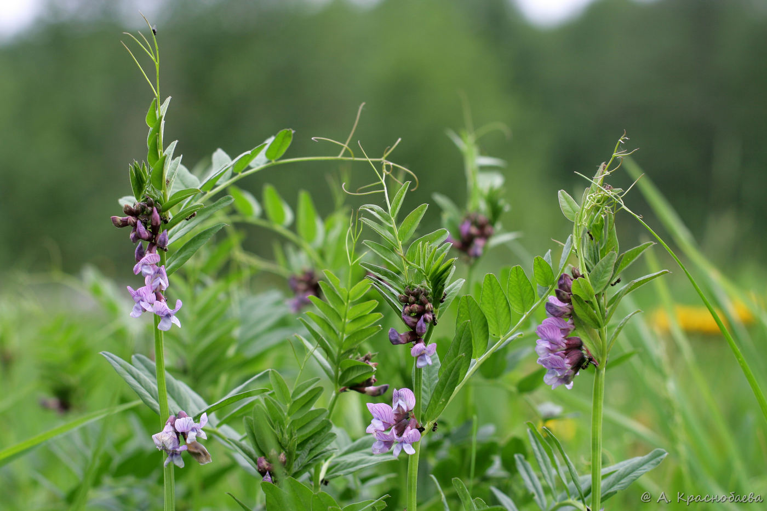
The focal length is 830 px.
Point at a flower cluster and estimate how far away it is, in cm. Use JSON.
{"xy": [149, 261], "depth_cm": 27.1}
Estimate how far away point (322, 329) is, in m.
0.310
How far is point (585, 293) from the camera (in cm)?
26.7
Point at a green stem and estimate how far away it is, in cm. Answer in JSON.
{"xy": [163, 404], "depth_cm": 28.0}
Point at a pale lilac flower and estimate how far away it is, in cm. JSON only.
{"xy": [170, 443], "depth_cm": 27.0}
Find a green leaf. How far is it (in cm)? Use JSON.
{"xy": [567, 462], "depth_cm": 28.7}
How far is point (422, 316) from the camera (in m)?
0.274
